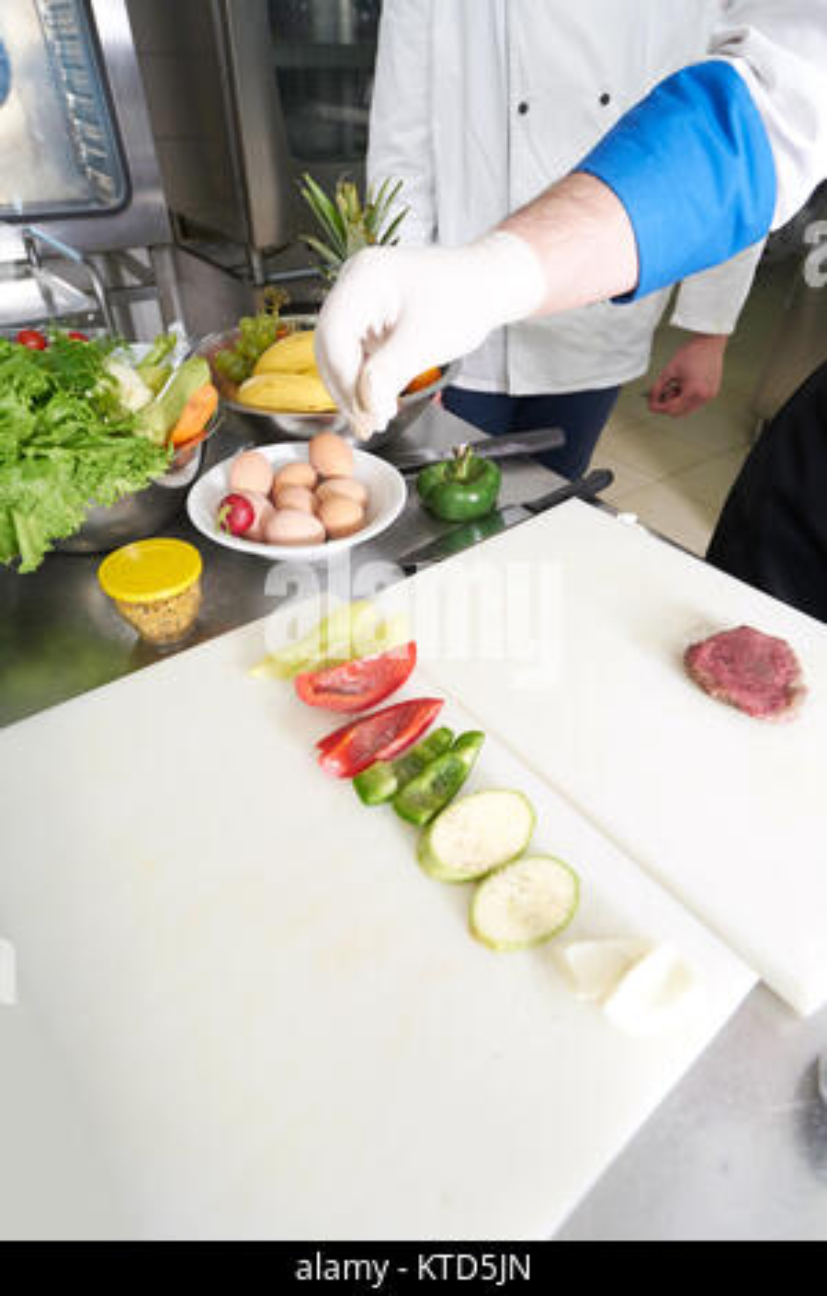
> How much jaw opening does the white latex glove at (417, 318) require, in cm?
Best guess: 9.5 cm.
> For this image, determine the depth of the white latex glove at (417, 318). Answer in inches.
The depth is 23.4 in.
